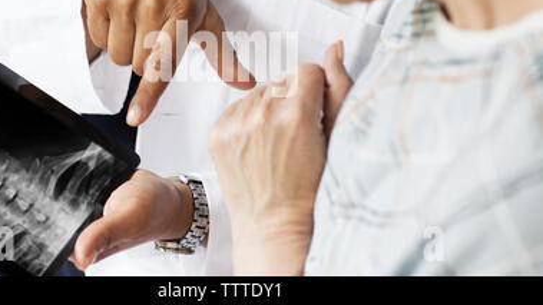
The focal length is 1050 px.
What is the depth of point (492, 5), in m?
0.615
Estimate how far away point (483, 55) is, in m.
0.612
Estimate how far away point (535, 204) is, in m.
0.594
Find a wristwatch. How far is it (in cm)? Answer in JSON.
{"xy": [196, 221], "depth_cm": 85.8}
